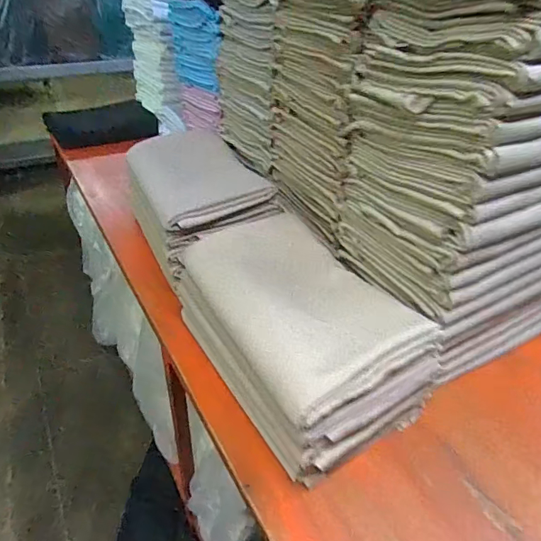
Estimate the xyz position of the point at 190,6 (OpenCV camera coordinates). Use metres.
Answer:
(-0.195, -0.647, 1.106)

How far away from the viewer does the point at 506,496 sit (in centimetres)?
63.3

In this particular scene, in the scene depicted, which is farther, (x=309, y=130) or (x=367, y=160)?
(x=309, y=130)

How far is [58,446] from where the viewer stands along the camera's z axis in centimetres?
149.3

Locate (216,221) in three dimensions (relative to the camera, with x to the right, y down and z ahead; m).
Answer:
(-0.103, -0.093, 0.857)

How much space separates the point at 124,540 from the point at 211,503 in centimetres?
40.1

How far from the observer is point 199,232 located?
852mm

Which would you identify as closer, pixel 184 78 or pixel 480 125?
pixel 480 125

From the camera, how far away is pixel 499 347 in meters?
0.826

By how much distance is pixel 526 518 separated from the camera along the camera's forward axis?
1.995 feet

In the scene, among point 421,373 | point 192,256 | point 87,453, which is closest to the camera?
point 421,373

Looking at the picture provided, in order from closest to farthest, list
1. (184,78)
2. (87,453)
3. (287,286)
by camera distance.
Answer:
(287,286), (184,78), (87,453)

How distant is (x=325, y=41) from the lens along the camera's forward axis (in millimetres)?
724

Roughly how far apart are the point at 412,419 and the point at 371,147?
42.6 cm

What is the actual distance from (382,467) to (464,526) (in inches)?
4.81

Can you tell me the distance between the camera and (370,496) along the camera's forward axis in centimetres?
61.6

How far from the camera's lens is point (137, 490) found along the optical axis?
136.5cm

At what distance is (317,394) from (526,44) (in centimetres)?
43.2

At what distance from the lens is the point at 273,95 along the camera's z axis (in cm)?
91.2

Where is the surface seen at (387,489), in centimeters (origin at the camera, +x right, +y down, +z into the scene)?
(16.1, 30.3, 62.4)

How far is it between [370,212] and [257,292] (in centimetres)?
22.7

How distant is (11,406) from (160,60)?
134.9 cm

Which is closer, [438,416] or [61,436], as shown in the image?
[438,416]
